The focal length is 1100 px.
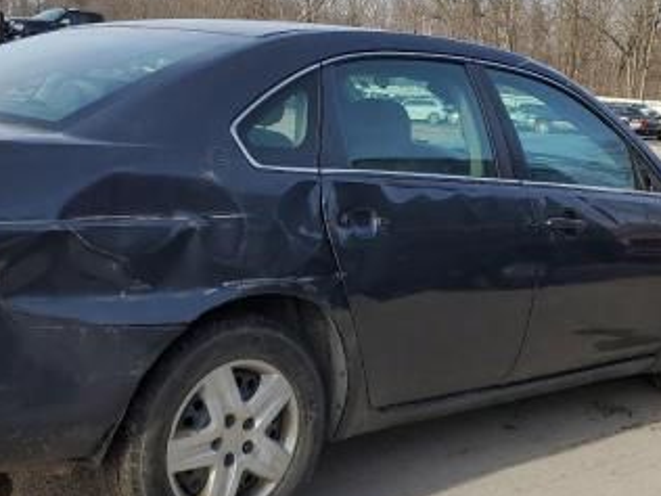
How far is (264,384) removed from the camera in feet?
11.2

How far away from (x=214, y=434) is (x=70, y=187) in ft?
2.91

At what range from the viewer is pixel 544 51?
68.3 meters

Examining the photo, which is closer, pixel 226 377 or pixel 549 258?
pixel 226 377

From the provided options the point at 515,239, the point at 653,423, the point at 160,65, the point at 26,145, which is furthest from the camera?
the point at 653,423

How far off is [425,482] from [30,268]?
6.43 ft

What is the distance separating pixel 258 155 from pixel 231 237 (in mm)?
300

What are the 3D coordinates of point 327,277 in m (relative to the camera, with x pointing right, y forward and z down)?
(-0.01, 3.50, 0.09)

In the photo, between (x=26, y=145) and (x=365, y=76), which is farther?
(x=365, y=76)

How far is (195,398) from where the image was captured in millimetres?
3258

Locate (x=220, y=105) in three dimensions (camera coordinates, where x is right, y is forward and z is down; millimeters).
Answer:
(-336, 3365, -433)

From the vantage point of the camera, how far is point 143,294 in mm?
3035

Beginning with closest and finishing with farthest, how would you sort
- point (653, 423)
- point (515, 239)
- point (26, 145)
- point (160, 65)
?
point (26, 145) < point (160, 65) < point (515, 239) < point (653, 423)

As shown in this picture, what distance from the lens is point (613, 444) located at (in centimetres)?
482

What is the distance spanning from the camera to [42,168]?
289cm

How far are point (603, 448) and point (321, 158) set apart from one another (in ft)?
6.67

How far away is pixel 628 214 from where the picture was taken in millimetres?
4773

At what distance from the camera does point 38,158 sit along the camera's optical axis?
2899 millimetres

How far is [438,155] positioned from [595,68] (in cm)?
6832

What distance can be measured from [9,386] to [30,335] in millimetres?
141

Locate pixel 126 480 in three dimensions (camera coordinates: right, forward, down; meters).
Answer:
(-0.59, 3.13, 0.67)

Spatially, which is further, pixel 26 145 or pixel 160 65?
pixel 160 65

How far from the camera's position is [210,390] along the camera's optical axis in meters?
3.27
